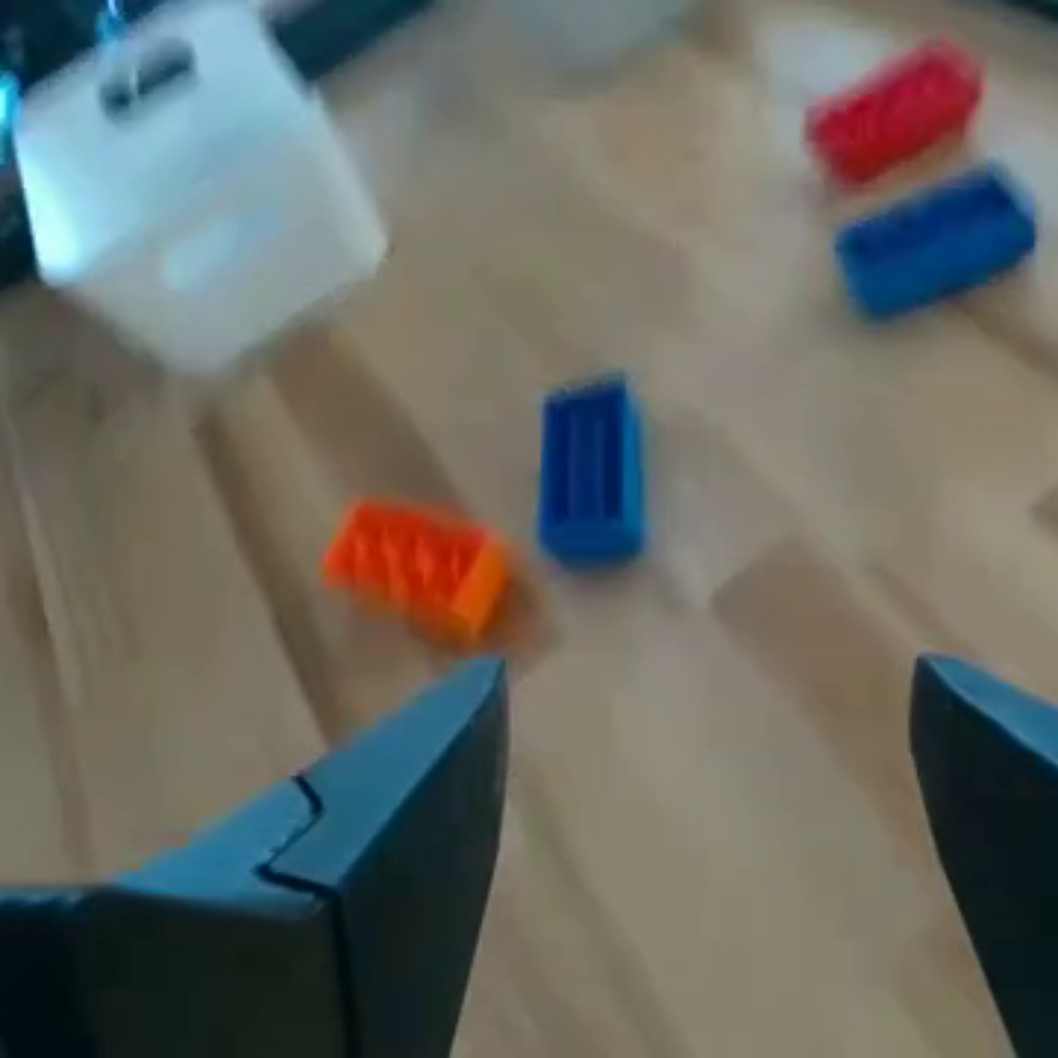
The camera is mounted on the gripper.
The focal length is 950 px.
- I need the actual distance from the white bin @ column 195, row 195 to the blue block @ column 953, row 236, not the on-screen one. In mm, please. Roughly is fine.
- They're about 303 mm apart.
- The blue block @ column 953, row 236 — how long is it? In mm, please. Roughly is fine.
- 68 mm, roughly.
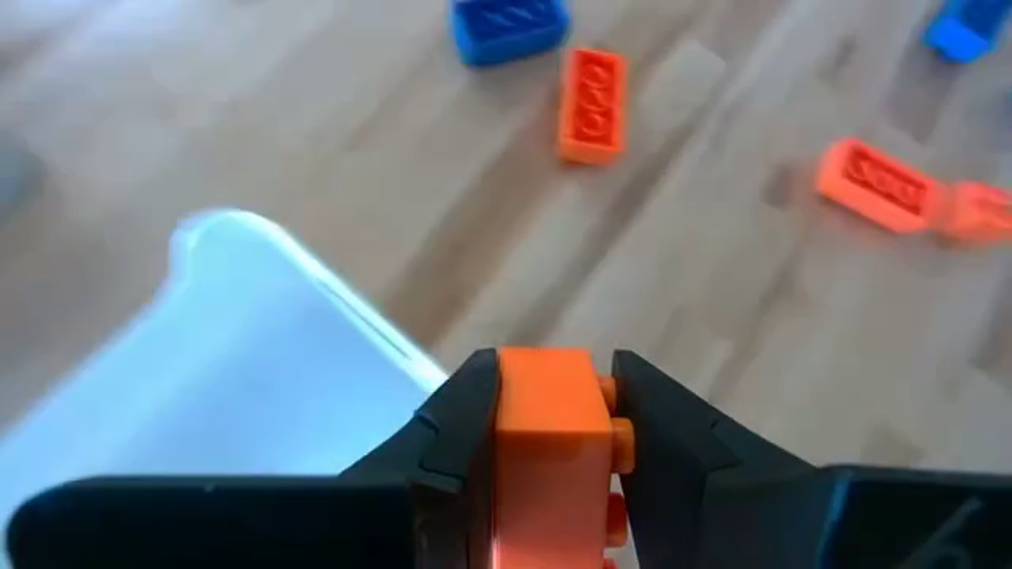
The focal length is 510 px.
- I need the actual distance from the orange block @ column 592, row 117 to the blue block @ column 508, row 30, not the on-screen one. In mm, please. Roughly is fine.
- They're about 72 mm apart.
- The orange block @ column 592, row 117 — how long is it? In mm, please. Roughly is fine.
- 68 mm, roughly.
